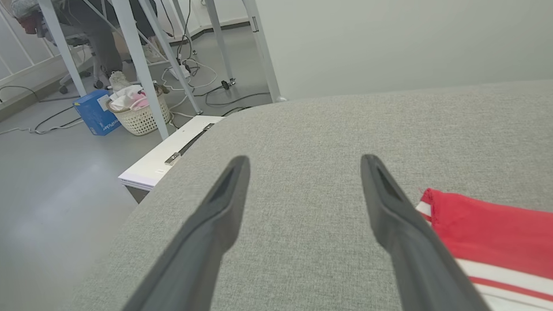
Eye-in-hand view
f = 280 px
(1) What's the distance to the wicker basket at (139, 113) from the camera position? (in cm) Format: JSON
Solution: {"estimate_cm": 136.3}
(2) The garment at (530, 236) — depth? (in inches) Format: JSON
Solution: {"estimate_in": 6.9}
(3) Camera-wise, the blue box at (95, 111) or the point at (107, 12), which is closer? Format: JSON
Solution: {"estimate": "blue box at (95, 111)"}
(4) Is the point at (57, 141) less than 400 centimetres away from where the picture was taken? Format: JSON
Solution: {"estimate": true}
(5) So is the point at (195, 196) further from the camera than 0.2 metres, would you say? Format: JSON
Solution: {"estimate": true}
